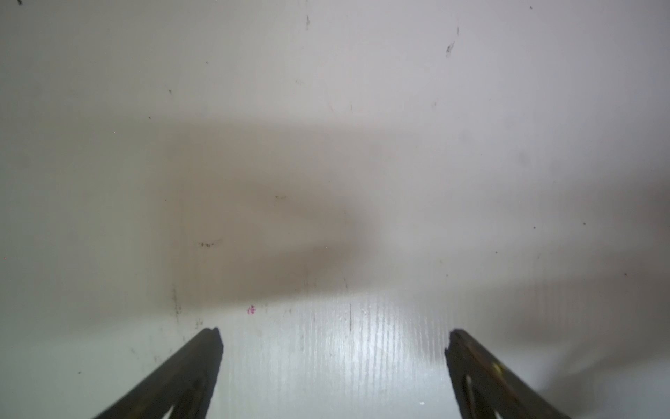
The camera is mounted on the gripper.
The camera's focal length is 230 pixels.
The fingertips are 0.043m off the table.
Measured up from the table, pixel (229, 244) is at 0.000m.
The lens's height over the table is 0.137m.
